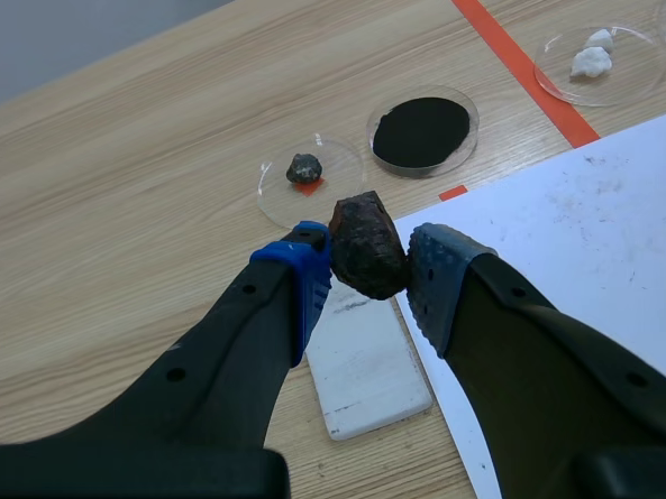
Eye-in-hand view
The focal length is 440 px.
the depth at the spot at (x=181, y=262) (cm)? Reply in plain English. The depth of the spot at (x=181, y=262) is 35.8 cm.
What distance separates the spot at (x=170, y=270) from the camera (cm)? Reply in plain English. The distance from the camera to the spot at (x=170, y=270) is 35.7 cm.
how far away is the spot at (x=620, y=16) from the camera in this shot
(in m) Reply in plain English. The spot at (x=620, y=16) appears at a camera distance of 0.361 m.
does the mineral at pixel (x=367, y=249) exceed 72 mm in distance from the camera yep
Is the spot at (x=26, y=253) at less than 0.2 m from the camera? nope
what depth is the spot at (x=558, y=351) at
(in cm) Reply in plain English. The z-distance from the camera to the spot at (x=558, y=351) is 8.3 cm.
